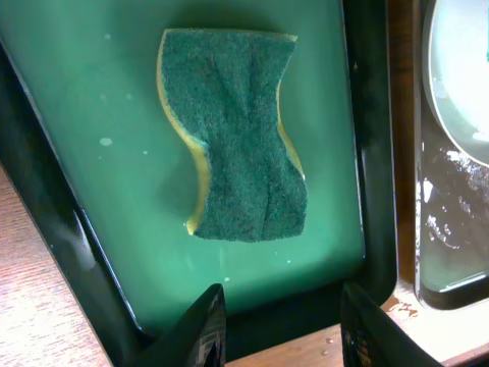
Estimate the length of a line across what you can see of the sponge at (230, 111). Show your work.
Physical span ≈ 11.4 cm
Edge pixels: (225, 30), (238, 241)
Span in pixels = √((238 − 225)² + (241 − 30)²) = 211 px
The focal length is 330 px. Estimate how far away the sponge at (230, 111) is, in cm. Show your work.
Depth = focal length × physical span ÷ span in pixels = 330 × 11.4 ÷ 211 = 17.8 cm
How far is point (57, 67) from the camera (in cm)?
16.7
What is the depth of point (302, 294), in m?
0.255
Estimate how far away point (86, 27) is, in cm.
16.4
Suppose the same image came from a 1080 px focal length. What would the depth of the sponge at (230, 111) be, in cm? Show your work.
Depth = focal length × physical span ÷ span in pixels = 1080 × 11.4 ÷ 211 = 58.4 cm
